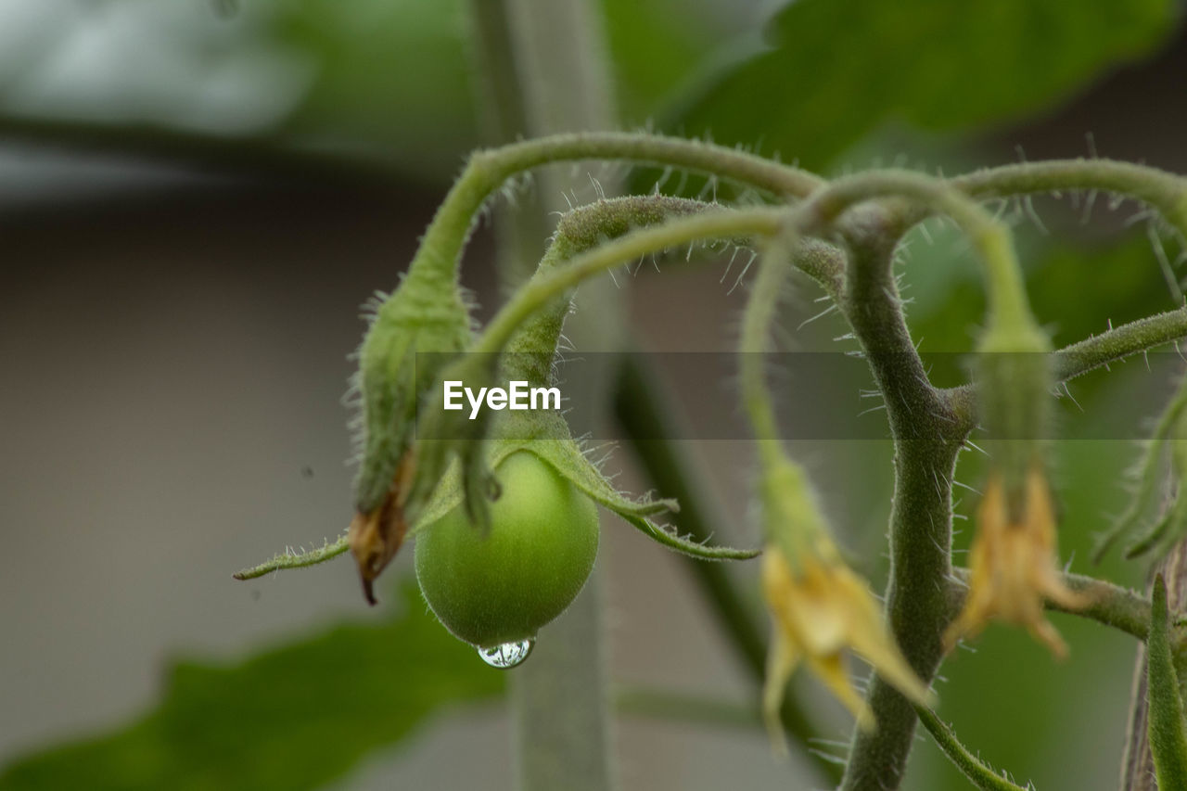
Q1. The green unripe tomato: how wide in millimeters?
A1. Best guess: 11 mm.

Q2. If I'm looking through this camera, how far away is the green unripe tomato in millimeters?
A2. Estimated at 153 mm.

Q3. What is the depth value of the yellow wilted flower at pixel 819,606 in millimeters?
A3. Close to 120 mm.

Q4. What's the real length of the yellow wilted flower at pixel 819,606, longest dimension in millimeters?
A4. Somewhere around 16 mm.

